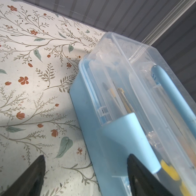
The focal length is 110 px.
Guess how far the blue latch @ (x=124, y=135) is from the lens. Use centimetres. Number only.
11.4
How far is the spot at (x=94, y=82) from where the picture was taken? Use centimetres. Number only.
15.6
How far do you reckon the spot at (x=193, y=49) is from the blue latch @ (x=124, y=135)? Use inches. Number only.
25.2
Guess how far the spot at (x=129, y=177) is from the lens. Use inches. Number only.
3.7
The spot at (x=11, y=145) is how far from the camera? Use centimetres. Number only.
13.1
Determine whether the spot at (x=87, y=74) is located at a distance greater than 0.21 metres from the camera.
no
